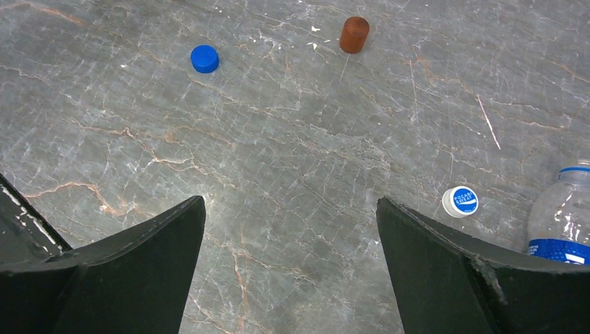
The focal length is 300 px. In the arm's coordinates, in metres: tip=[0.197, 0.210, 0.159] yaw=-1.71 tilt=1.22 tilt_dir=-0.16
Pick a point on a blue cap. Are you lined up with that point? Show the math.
Blue cap: at (204, 58)
Going straight down, the gripper lands at: (284, 235)
Offset right in the image ≈ -0.090 m
Offset up in the image ≈ 0.189 m
Image right, in the arm's axes = (cos(yaw), sin(yaw)) = (cos(-1.71), sin(-1.71)) = (-0.139, -0.990)
Image up, in the arm's axes = (-sin(yaw), cos(yaw)) = (0.990, -0.139)
Move = offset right × image right + offset up × image up = -0.090 × (-0.139, -0.990) + 0.189 × (0.990, -0.139) = (0.200, 0.063) m
Goal = tip + move = (0.197, 0.210) + (0.200, 0.063) = (0.397, 0.273) m
Length of the move = √(0.200² + 0.063²) = 0.210 m
Lined up (within 0.02 m)? 0.210 ≥ 0.02, so no
